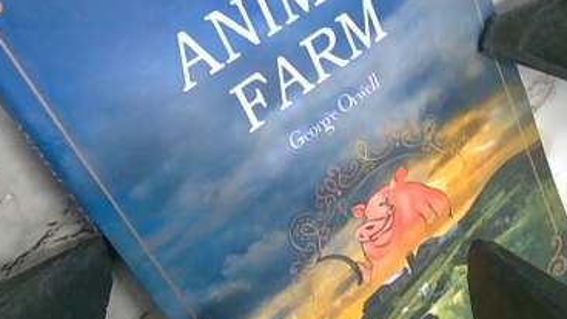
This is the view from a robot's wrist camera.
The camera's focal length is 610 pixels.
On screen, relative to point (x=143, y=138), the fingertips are lower.
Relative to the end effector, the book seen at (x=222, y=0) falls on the left.
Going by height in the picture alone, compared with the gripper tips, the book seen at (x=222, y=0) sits higher.
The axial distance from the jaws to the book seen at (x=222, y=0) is 4.6 centimetres.
